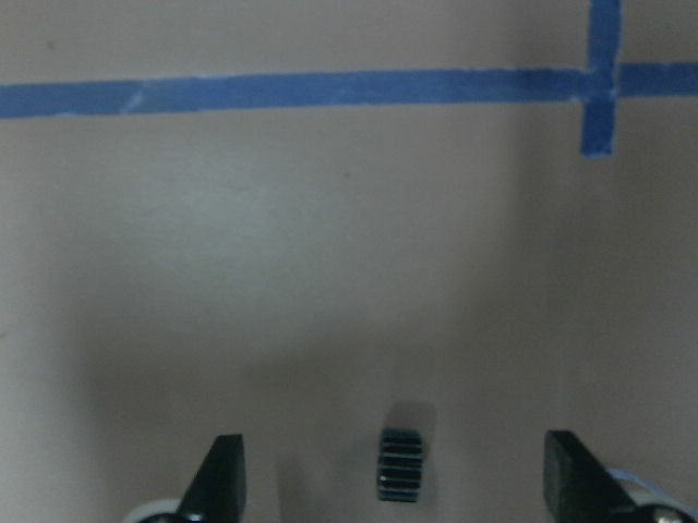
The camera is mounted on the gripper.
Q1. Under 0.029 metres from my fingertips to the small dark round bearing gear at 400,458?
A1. Yes

